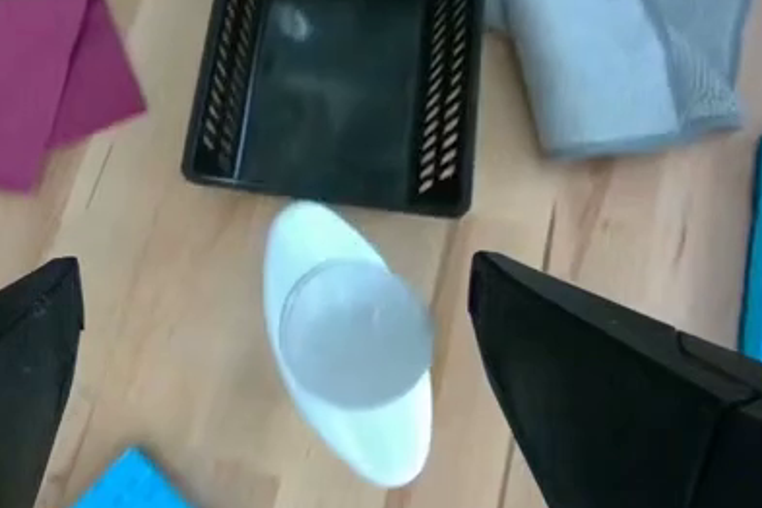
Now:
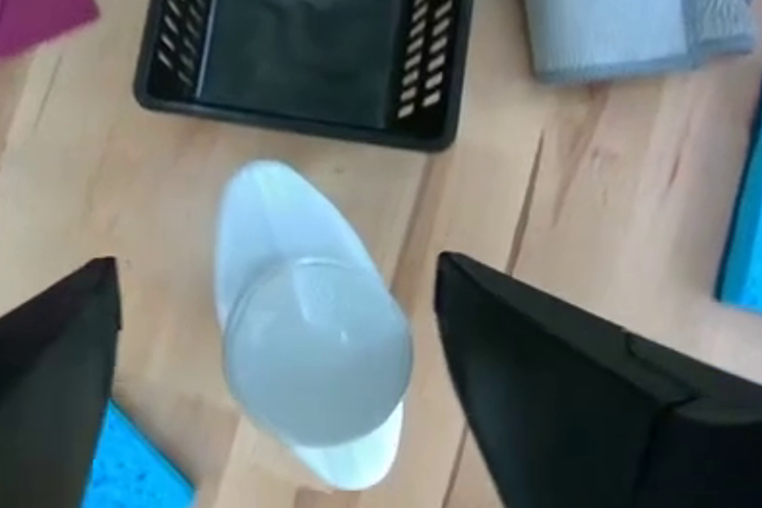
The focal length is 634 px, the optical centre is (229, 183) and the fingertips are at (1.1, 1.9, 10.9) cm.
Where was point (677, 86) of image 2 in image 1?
[676, 163]
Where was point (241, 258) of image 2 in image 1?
[286, 279]
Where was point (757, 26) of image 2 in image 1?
[742, 105]
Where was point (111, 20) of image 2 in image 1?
[157, 113]
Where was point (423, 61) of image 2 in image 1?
[438, 140]
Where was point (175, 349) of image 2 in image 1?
[214, 418]
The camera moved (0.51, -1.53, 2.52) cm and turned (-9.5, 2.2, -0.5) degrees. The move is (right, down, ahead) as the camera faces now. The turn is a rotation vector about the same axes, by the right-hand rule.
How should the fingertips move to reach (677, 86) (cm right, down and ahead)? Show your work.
Match in image 1: (676, 163)
Lens distortion: small
Without the rotation = (676, 163) rotated by (9.5, -2.2, 0.5) degrees = (649, 62)
Shift in x = 649 - 677 = -28 px
Pixels from centre = 649 - 229 = 420 px
Depth = (focal length × move right - pixels from centre × move ahead) / shift = (634 × 0.51 - 420 × 2.52) / (-28) = (323.34 - 1058.4) / (-28) = -735.06 / (-28) = 26.3 cm
Right of the camera ≈ 18.9 cm
Down from the camera ≈ -4.1 cm
From the fingertips = (right, down, depth) - fingertips = (18.9, -4.1, 26.3) - (1.1, 1.9, 10.9) = (17.8, -6.0, 15.4) cm
Would closing now pinch that exact spot? no
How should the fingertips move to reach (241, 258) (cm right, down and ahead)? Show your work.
Match in image 1: (286, 279)
Lens distortion: small
Without the rotation = (286, 279) rotated by (9.5, -2.2, 0.5) degrees = (261, 173)
Shift in y = 173 - 258 = -85 px
Pixels from centre = 173 - 183 = -10 px
Depth = (focal length × move down - pixels from centre × move ahead) / shift = (634 × (-1.53) - (-10) × 2.52) / (-85) = (-970.02 - (-25.2)) / (-85) = -944.82 / (-85) = 11.1 cm
Right of the camera = (x - centre x) × depth / focal length = (241 - 229) × 11.1 / 634 = 0.2 cm
Down from the camera = (y - centre y) × depth / focal length = (258 - 183) × 11.1 / 634 = 1.3 cm
From the fingertips = (right, down, depth) - fingertips = (0.2, 1.3, 11.1) - (1.1, 1.9, 10.9) = (-0.9, -0.6, 0.2) cm
Would closing now pinch that exact spot? yes
